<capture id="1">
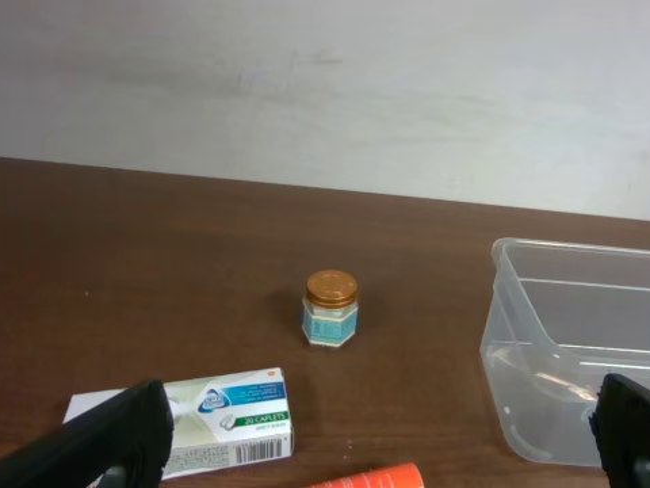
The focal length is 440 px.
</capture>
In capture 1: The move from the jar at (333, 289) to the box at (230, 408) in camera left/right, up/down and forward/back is 5.2 cm to the left, 6.3 cm down and 7.5 cm back.
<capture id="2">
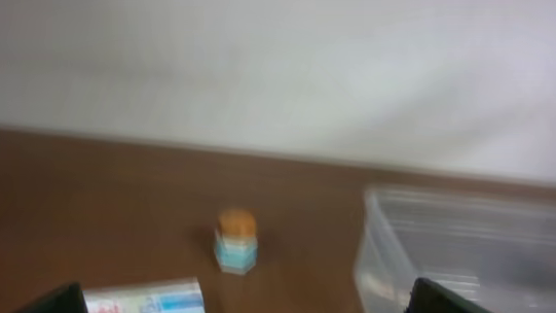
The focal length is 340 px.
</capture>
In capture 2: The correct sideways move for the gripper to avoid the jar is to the right.
